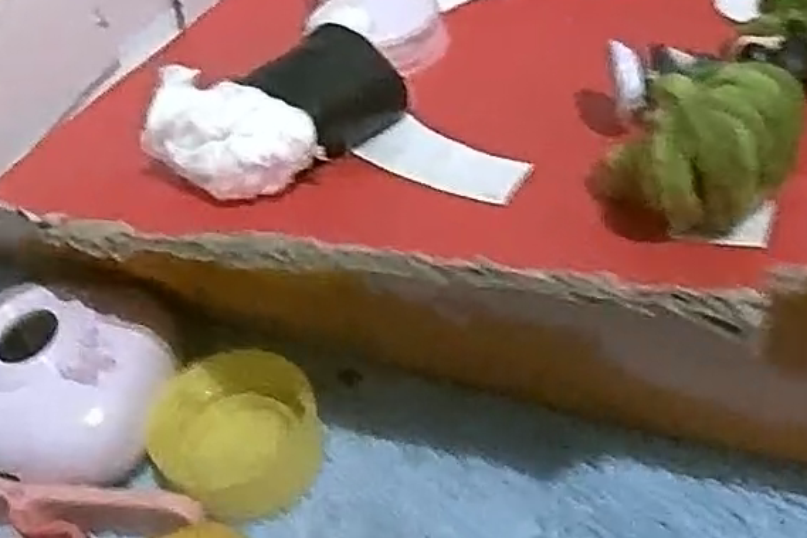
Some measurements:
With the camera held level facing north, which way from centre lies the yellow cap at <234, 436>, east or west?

west

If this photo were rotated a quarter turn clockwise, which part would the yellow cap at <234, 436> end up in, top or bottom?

top

